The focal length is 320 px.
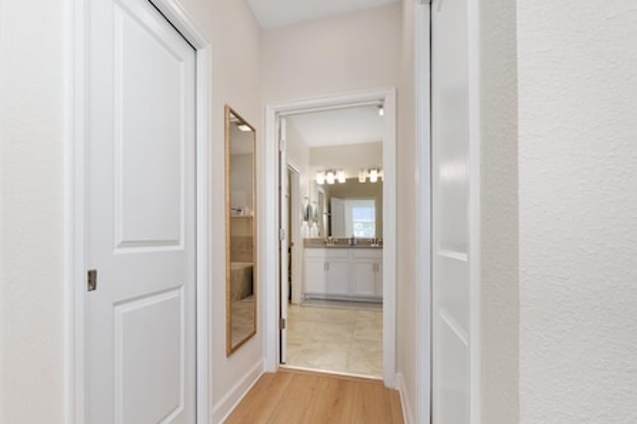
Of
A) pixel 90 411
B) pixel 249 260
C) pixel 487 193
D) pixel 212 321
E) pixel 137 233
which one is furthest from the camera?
pixel 249 260

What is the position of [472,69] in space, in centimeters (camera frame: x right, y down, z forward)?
(29, -28, 72)

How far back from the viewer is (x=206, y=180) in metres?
1.61

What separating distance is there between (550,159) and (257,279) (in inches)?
81.0

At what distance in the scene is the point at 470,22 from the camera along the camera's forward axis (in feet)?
2.41

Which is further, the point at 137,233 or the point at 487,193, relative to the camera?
the point at 137,233

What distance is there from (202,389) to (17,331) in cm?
103

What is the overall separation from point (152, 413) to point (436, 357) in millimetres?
1138

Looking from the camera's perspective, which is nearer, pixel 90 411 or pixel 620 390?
pixel 620 390

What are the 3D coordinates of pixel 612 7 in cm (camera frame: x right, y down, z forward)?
(37, -26, 50)

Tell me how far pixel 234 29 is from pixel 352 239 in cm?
437

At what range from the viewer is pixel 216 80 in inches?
70.5

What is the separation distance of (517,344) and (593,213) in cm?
20

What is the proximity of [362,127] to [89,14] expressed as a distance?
4.26m

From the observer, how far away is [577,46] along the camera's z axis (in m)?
0.50

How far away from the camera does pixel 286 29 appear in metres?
2.63

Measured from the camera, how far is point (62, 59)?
868mm

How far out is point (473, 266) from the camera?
70 centimetres

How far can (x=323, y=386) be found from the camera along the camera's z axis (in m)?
2.17

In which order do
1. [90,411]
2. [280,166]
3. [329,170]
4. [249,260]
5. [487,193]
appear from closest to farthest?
[487,193] → [90,411] → [249,260] → [280,166] → [329,170]

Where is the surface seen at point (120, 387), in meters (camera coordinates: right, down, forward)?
(-0.71, 0.63, 1.02)

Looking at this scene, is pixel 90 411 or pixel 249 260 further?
pixel 249 260

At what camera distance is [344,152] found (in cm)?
593
